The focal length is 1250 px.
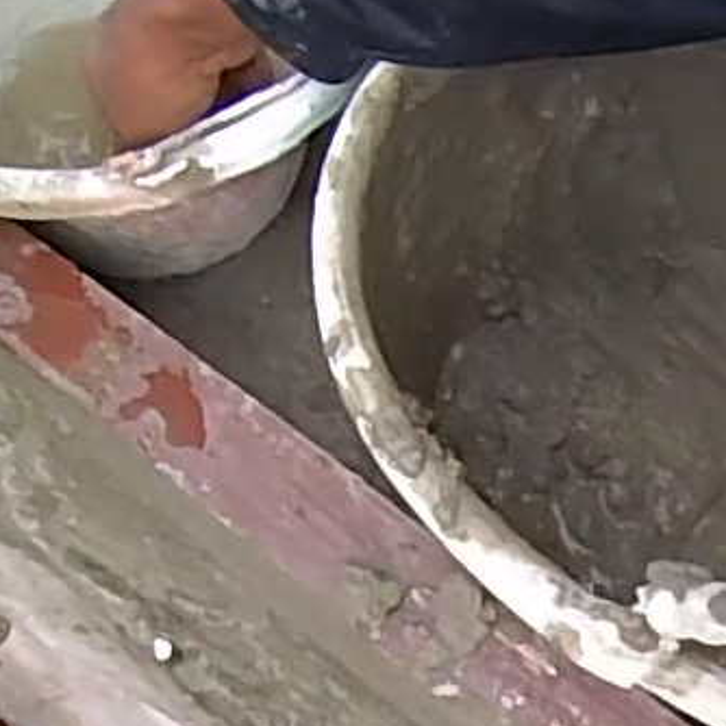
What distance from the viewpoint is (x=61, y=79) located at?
2.144 ft

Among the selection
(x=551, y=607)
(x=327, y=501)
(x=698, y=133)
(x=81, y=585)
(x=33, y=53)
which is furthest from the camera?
(x=33, y=53)

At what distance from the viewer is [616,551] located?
517 mm

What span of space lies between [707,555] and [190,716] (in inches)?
8.91

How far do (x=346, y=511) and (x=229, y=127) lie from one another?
156 mm

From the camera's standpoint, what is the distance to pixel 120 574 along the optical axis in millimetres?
580

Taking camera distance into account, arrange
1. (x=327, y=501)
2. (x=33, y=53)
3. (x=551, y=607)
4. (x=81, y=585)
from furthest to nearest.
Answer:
(x=33, y=53)
(x=81, y=585)
(x=327, y=501)
(x=551, y=607)

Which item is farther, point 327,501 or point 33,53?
point 33,53

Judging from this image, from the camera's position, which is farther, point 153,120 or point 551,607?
point 153,120

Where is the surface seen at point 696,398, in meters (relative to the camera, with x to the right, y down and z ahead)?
(0.145, 0.015, 0.547)

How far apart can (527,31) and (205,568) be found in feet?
1.02

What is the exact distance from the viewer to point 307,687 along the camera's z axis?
554mm

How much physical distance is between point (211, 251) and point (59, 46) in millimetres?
151

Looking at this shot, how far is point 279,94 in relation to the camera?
48.6cm

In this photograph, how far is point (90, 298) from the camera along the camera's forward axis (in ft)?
1.64

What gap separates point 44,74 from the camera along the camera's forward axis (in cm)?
65.2

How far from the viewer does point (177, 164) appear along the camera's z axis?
472 mm

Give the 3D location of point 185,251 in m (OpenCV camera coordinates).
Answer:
(-0.087, -0.055, 0.607)

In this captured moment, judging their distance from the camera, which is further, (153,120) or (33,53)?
(33,53)

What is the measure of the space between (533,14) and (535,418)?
8.79 inches

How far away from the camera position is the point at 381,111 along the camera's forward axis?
42.3 centimetres

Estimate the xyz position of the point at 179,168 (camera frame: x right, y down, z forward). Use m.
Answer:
(-0.070, -0.075, 0.472)

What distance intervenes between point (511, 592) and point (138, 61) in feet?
0.94
